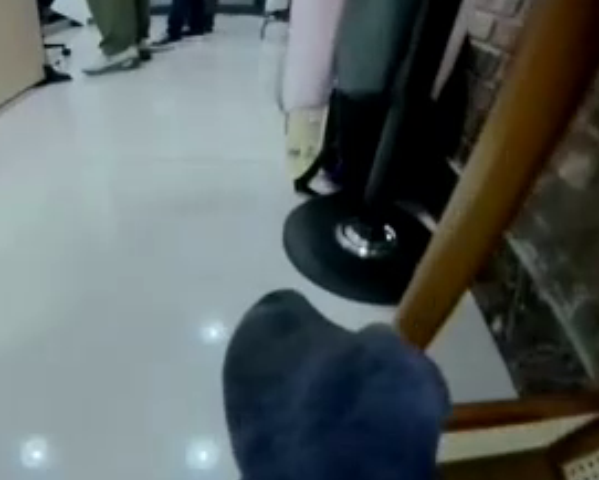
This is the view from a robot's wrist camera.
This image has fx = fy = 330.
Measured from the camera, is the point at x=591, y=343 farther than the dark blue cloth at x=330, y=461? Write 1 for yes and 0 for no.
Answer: 1
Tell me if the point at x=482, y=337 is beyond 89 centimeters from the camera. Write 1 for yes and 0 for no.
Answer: 0
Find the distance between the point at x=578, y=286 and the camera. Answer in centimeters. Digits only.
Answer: 29.5
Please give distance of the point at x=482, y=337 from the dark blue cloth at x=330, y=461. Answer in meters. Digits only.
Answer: 0.430
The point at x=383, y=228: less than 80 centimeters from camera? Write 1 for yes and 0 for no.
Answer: 1
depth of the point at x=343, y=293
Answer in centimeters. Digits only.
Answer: 44.5
